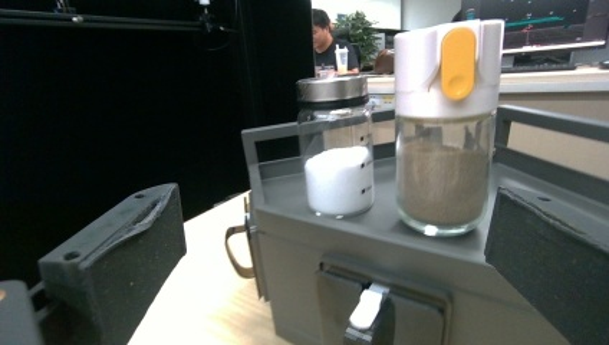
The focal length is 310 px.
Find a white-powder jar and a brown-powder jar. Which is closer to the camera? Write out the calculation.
White-powder jar: pixel (338, 148), depth ≈ 23.0 cm
Brown-powder jar: pixel (447, 125), depth ≈ 17.7 cm
Comparison: 17.7 < 23.0
Closer: brown-powder jar
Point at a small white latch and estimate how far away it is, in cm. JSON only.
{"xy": [369, 308], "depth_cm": 17.4}
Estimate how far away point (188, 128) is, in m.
1.41
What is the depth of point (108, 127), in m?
1.12
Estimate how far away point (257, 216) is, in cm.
23.4
